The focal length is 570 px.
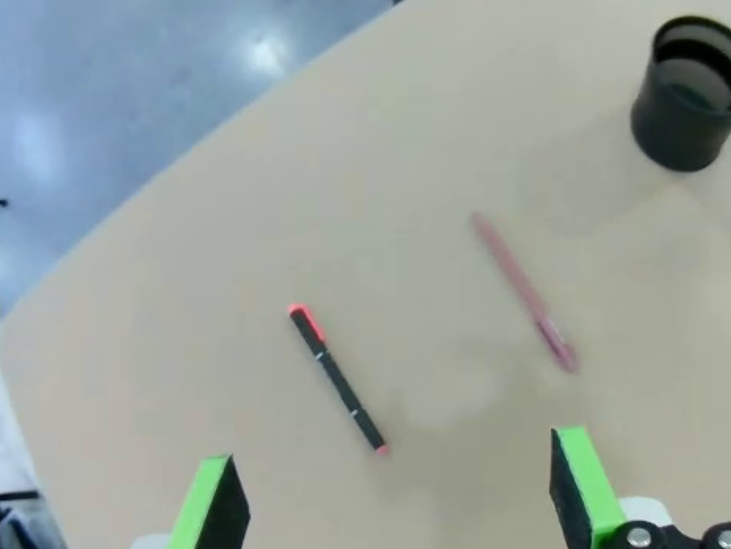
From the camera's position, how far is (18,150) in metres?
1.967

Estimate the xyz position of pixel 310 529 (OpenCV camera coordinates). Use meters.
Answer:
(-0.045, 0.201, 0.418)

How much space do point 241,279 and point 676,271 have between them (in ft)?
1.165

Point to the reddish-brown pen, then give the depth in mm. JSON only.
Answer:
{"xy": [525, 293], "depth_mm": 412}

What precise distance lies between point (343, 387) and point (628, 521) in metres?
0.341

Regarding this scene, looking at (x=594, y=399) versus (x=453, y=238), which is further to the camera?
(x=453, y=238)

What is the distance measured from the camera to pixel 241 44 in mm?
1740

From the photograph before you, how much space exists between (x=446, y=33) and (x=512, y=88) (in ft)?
0.277

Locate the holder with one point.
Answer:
(695, 93)

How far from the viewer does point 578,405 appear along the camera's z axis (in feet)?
1.270

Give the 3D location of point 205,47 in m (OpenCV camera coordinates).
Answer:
(-0.546, -0.774, 1.784)

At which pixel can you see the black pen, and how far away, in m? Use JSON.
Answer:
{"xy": [338, 380], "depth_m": 0.427}

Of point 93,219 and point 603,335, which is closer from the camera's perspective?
point 603,335

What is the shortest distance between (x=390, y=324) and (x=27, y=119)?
2.205m

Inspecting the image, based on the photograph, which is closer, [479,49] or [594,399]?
[594,399]

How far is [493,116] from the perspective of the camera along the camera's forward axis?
45.3cm

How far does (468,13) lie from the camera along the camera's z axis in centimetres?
48.2

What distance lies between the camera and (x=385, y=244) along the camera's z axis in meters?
0.453

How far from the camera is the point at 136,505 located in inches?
18.20

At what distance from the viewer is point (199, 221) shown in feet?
1.659
